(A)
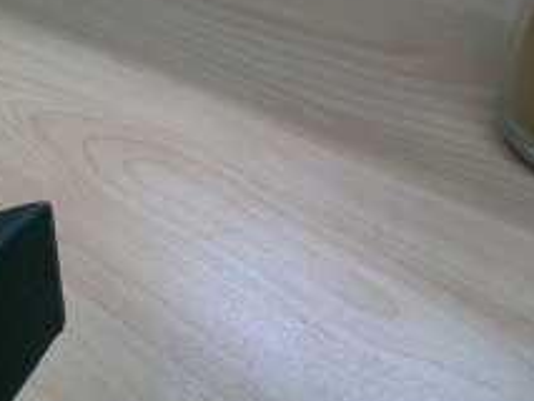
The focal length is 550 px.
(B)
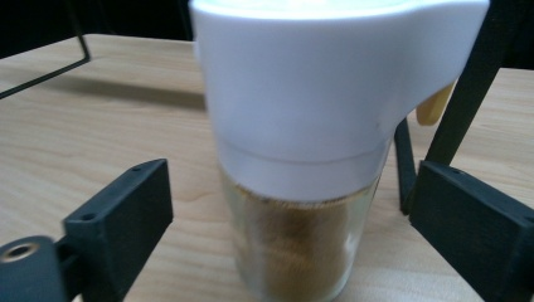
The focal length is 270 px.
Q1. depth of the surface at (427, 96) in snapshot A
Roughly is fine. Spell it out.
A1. Two hundred forty-three millimetres

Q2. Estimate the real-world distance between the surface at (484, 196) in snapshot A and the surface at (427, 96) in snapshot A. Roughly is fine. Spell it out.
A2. Sixty-five millimetres

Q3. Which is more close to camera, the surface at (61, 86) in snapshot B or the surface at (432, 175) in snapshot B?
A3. The surface at (432, 175) in snapshot B

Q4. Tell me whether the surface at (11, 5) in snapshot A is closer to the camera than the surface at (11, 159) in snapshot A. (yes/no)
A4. No

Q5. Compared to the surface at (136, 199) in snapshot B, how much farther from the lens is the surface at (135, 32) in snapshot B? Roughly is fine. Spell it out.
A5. One thousand two hundred six millimetres

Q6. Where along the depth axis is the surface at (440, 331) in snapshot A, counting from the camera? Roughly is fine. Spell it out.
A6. One hundred fifty-nine millimetres

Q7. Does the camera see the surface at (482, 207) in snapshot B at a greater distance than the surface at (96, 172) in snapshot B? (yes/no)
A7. No

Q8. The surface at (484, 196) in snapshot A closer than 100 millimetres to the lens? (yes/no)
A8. No

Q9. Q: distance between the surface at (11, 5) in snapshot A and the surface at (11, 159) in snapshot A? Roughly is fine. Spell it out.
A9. One hundred forty-three millimetres

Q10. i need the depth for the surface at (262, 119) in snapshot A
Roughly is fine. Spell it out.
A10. Two hundred thirty-one millimetres

